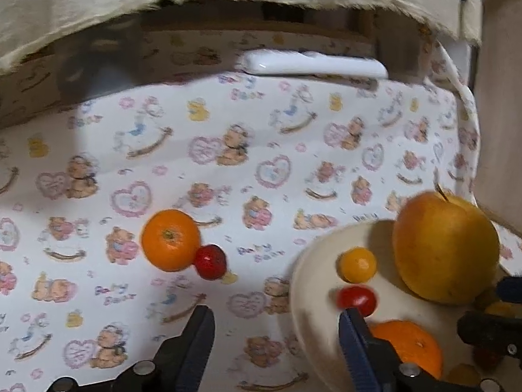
How wide do my fingers need to spread to hold the smooth red fruit at (x=211, y=264)? -> I'd say 2.6 centimeters.
I'd like to know the distance between the plate at (x=316, y=281) and the smooth red fruit at (x=211, y=264). -> 8.0 centimeters
